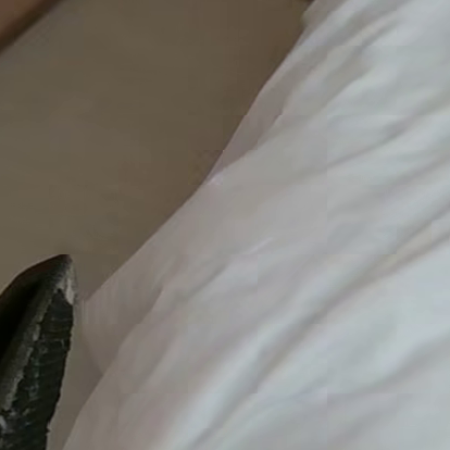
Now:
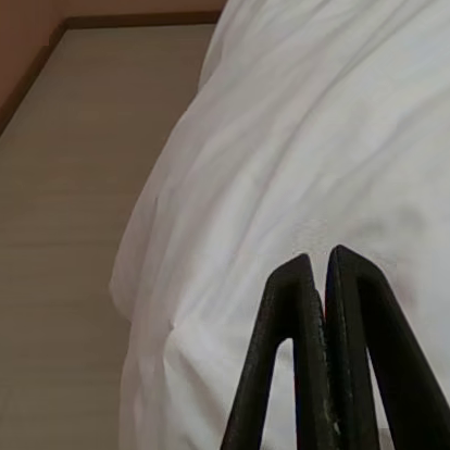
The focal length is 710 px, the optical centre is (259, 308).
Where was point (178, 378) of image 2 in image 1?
out of view
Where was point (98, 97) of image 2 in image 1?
[143, 24]
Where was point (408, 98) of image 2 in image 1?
[435, 326]
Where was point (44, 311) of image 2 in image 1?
[10, 239]
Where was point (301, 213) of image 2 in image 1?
[291, 411]
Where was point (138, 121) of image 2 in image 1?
[173, 67]
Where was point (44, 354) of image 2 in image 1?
out of view
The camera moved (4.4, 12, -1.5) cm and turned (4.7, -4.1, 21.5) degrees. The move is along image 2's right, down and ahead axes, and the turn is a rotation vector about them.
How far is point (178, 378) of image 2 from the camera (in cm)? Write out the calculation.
Match in image 1: out of view, so can't triangulate
Depth: about 34.8 cm
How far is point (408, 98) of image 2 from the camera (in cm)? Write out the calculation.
Match in image 1: (435, 326)
Lens distortion: small
With the camera's turn undone = (435, 326) rotated by (-4.7, 4.1, -21.5) degrees = (494, 307)
Disparity in y = 307 - 98 = 209 px
Pixels from centre = 307 - 308 = -1 px
Depth = (focal length * move down - pixels from centre * move ahead) / disparity = (710 * 12 - (-1) * (-1.5)) / 209 = (8520 - 1.5) / 209 = 8518.5 / 209 = 40.8 cm
